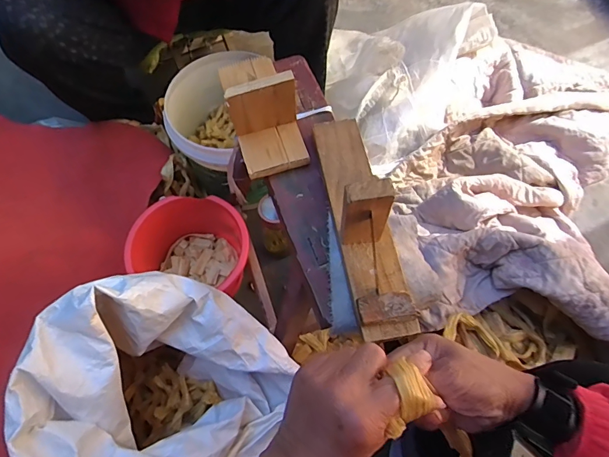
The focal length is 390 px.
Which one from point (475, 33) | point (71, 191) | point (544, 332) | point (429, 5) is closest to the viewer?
point (544, 332)

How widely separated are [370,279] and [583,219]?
32.88 inches

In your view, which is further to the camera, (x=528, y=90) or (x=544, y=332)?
(x=528, y=90)

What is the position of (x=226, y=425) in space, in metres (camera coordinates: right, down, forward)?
(-0.104, 0.260, 0.513)

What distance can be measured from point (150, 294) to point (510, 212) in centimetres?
66.8

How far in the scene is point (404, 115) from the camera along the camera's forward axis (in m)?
0.888

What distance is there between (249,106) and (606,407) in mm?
443

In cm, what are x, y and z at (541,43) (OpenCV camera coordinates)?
(75.7, -59.4, 130.1)

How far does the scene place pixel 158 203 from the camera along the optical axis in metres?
0.747

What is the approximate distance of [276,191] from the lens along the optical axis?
0.495 meters

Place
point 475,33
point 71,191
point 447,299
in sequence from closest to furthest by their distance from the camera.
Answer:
point 447,299 → point 71,191 → point 475,33

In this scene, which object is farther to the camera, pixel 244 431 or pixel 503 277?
pixel 503 277

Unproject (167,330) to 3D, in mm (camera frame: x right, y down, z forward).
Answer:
(-194, 145, 546)

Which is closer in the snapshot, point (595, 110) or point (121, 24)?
point (121, 24)

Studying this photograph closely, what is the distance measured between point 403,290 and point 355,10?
116.7cm

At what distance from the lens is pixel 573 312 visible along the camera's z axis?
65.5cm

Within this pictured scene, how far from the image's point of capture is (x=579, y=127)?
91.2 centimetres

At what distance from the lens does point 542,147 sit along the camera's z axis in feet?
2.986

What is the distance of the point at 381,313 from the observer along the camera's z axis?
1.302ft

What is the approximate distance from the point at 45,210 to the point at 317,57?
0.669m

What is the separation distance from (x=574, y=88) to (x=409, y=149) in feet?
1.579

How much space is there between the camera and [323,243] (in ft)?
1.522

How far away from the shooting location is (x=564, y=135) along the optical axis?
0.921m
